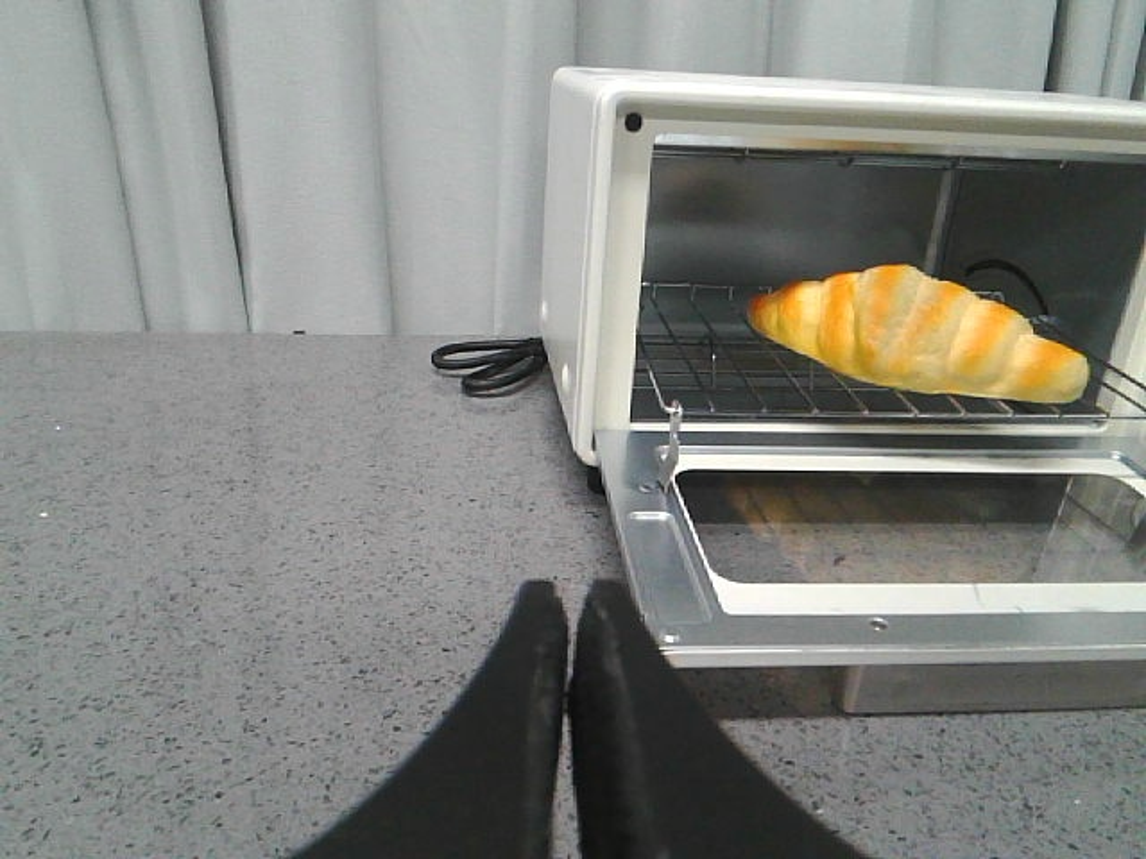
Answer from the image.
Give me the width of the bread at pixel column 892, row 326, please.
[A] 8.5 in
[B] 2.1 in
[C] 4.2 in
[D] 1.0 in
B
